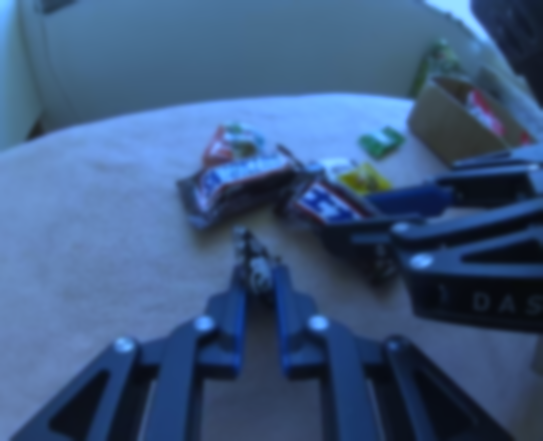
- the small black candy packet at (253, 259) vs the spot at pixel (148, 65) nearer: small black candy packet at (253, 259)
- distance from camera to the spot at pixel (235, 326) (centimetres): 8
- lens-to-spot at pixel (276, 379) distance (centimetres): 10
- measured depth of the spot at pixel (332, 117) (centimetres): 23
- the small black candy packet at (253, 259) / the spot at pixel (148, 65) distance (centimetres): 57
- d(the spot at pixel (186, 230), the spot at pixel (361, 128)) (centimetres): 18
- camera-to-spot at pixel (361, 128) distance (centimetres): 22
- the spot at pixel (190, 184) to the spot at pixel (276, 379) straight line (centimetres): 12
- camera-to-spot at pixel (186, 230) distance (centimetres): 14
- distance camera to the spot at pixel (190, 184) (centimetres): 15
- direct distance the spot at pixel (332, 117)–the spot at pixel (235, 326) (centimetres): 21
